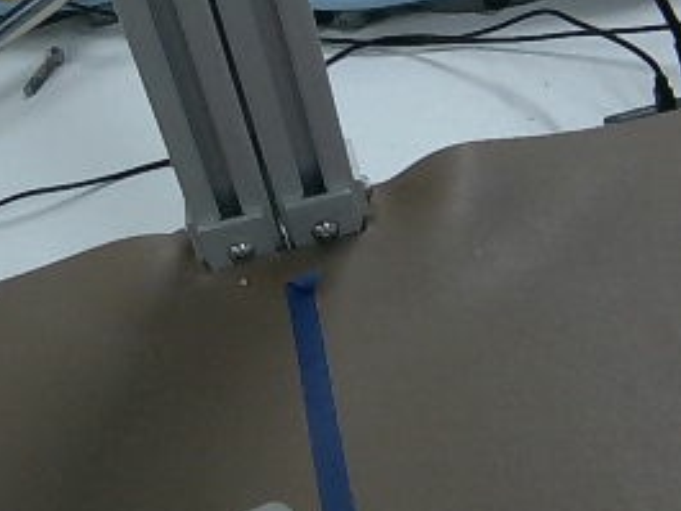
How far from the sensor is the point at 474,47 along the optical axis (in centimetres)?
70.0

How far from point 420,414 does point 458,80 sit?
0.336 meters

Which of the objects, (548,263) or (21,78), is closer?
(548,263)

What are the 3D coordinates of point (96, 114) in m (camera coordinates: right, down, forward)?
(-0.152, -0.088, 0.729)

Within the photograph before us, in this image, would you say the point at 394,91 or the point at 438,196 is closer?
the point at 438,196

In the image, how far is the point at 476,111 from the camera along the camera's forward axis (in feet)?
2.156

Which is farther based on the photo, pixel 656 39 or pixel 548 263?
pixel 656 39

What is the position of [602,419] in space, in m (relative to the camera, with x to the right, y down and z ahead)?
(0.079, 0.049, 0.372)

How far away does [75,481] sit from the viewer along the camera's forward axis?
39.1cm

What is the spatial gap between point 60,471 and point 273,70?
0.495 ft

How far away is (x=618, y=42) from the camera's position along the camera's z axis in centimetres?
67.6

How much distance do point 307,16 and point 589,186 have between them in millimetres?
127

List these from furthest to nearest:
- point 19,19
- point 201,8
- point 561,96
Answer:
point 19,19 → point 561,96 → point 201,8

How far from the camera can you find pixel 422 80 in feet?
2.258

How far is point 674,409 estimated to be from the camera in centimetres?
37.0

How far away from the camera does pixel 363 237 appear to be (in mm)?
446

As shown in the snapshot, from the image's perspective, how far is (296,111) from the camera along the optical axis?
418 millimetres

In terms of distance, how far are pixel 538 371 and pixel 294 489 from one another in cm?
8.6

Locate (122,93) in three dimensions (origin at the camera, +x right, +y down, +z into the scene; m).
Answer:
(-0.138, -0.102, 0.740)

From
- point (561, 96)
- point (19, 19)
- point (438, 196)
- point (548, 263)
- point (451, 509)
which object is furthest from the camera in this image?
point (19, 19)

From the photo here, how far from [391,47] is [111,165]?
18.4 centimetres

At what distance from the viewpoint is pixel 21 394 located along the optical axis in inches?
16.58

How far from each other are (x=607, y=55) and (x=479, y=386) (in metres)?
0.337
